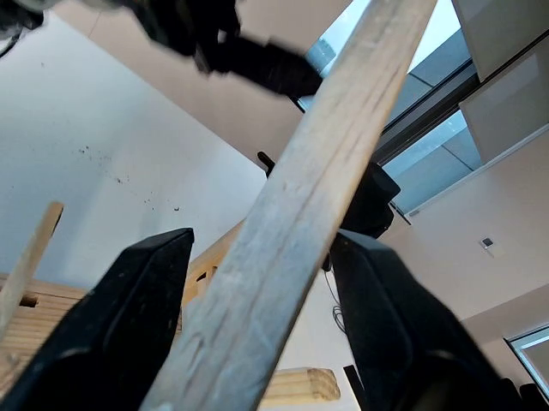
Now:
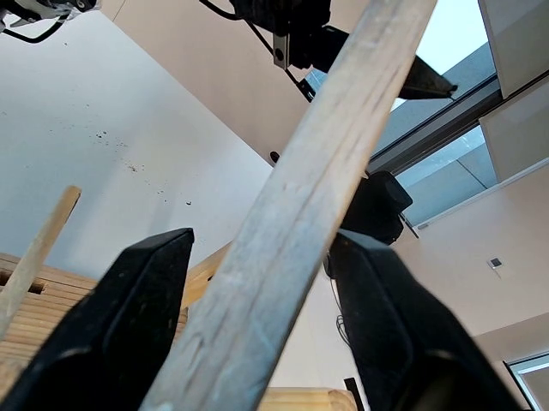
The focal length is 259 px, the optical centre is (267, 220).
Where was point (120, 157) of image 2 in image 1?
[104, 169]
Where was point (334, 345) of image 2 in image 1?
[332, 335]
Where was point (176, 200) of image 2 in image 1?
[163, 207]
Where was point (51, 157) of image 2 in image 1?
[36, 175]
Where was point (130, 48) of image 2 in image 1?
[107, 62]
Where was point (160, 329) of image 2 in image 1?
on the gripper
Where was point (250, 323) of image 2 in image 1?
moved
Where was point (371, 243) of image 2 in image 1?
on the gripper
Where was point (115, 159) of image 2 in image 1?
[99, 172]
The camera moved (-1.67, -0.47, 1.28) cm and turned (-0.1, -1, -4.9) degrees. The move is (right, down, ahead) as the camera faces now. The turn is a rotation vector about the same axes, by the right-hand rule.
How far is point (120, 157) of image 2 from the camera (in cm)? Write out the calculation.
Match in image 1: (104, 169)
Lens distortion: small
Corrected for the turn = (104, 169) rotated by (0.1, 1, 4.9) degrees = (115, 156)
Disparity in x = 115 - 120 = -5 px, too small to triangulate
Depth by eye: about 45.1 cm
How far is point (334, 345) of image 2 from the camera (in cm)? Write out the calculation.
Match in image 1: (332, 335)
Lens distortion: small
Corrected for the turn = (332, 335) rotated by (0.1, 1, 4.9) degrees = (327, 340)
Disparity in x = 327 - 334 = -7 px, too small to triangulate
Depth by eye: about 65.8 cm
